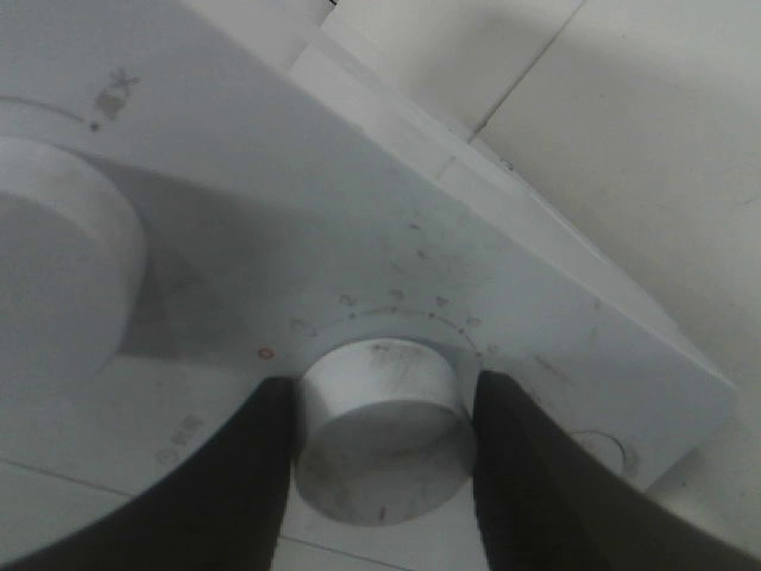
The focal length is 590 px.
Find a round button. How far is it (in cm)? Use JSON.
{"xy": [73, 240], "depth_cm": 8.2}
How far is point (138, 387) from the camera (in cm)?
11.5
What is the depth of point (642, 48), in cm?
29.5
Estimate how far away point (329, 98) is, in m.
0.102
